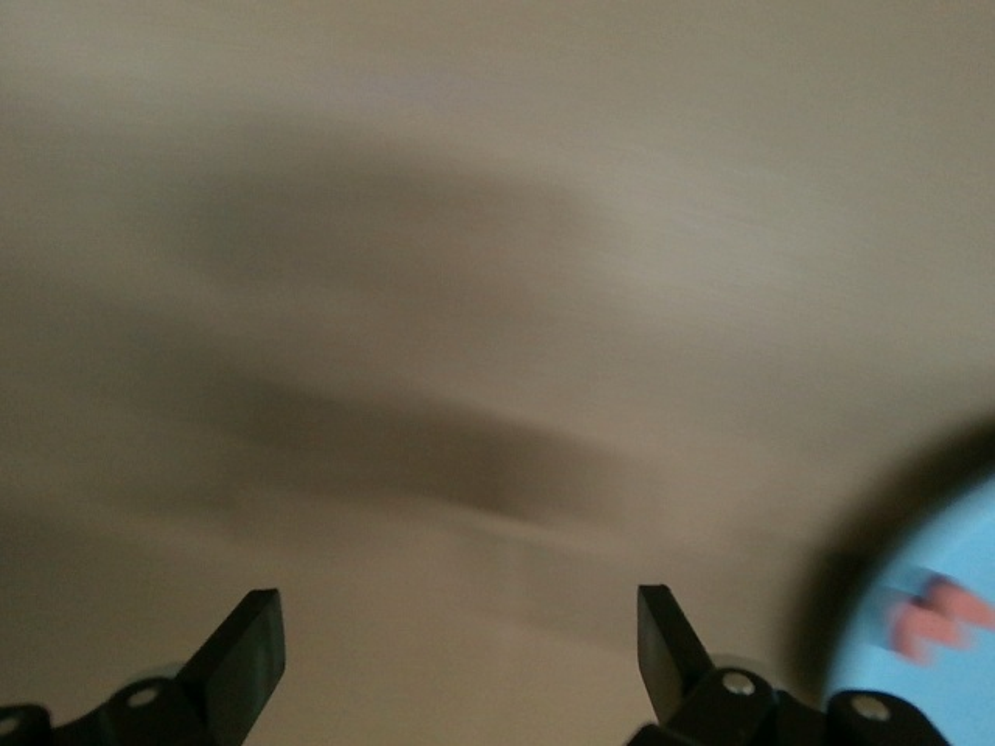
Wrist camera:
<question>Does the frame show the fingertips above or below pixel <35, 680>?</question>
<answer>above</answer>
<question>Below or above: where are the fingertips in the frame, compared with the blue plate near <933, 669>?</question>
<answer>above</answer>
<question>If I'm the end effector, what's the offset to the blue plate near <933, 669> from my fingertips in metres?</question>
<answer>0.171 right, 0.055 down, 0.049 forward</answer>
